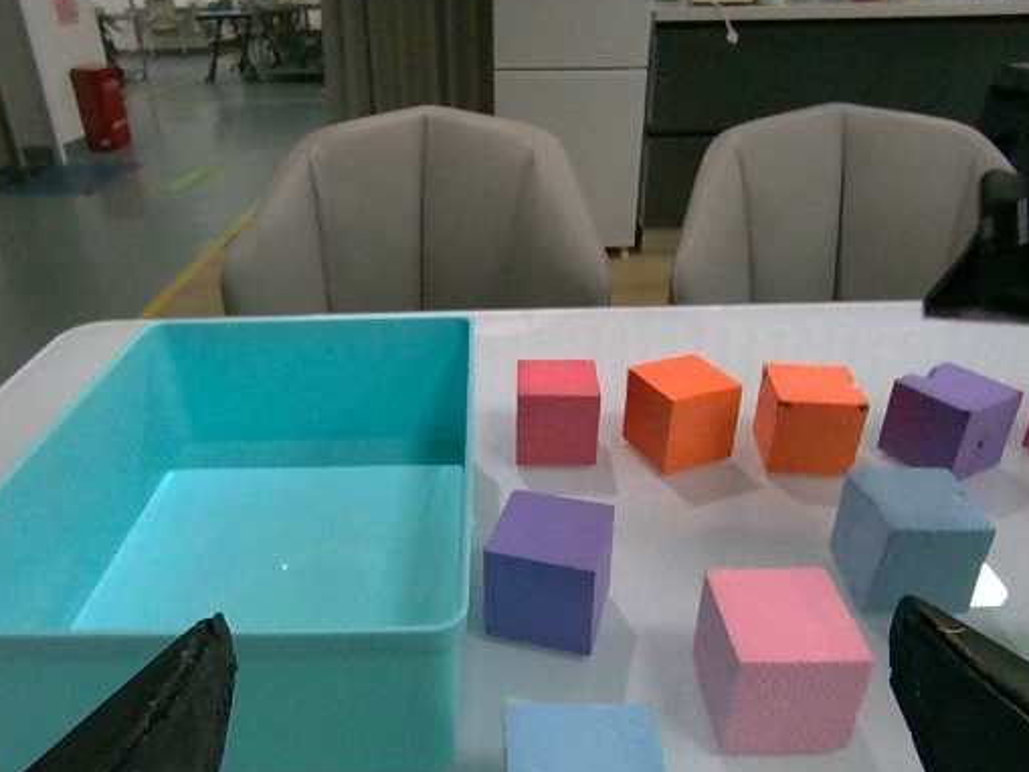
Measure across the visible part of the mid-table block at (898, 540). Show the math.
Actual span ≈ 8.5 cm
Opposite edges: (832, 535), (989, 548)
Span in the image = √((989 − 832)² + (548 − 535)²) = 158 px
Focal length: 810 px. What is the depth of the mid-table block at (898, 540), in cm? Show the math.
Depth = focal length × actual span / span in the image = 810 × 8.5 / 158 = 43.6 cm
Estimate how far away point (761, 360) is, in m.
0.764
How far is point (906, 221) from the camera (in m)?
1.027
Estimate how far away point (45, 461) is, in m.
0.450
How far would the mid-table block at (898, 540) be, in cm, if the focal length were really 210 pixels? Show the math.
Depth = focal length × actual span / span in the image = 210 × 8.5 / 158 = 11.3 cm
